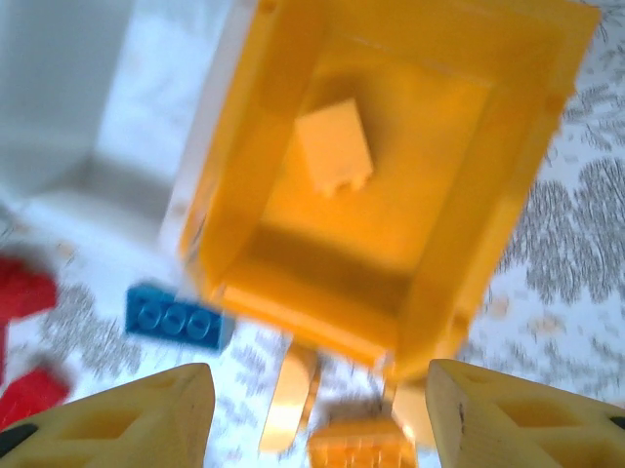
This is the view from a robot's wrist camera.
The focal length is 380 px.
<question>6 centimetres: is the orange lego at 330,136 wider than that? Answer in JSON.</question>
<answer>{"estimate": false}</answer>
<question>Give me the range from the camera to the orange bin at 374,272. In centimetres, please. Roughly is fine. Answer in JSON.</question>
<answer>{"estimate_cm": 23}</answer>
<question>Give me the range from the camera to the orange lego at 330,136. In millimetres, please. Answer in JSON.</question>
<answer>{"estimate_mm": 190}</answer>
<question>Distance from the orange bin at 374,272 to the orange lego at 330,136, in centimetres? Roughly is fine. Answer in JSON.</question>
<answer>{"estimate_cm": 9}</answer>
